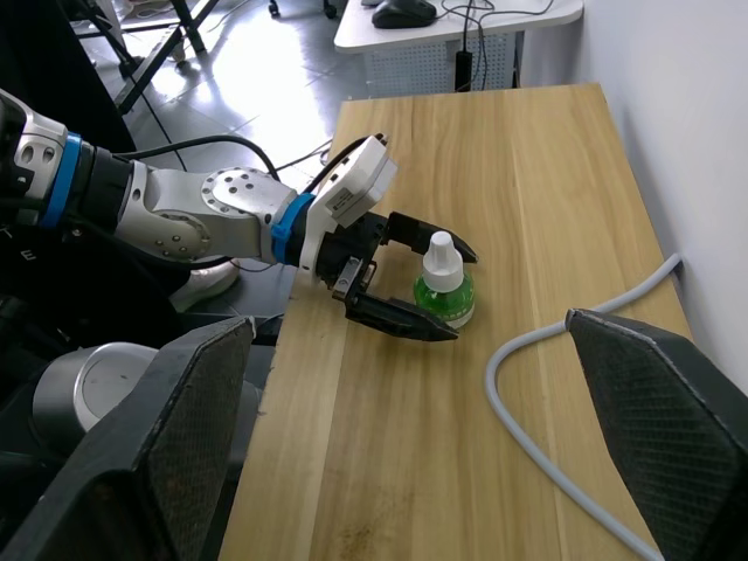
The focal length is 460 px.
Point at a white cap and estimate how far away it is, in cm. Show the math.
Pixel: (442, 260)
Edge pixels: (442, 231), (442, 292)
Size in pixels = 292 − 231 = 61 px
Physical size ≈ 4.4 cm
Distance from the camera = focal length × physical size / size in pixels = 460 × 4.4 / 61 = 33.2 cm
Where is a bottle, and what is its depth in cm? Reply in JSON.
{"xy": [442, 291], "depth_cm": 32.6}
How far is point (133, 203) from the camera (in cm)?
31.5
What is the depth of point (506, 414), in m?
0.296
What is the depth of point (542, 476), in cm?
27.3
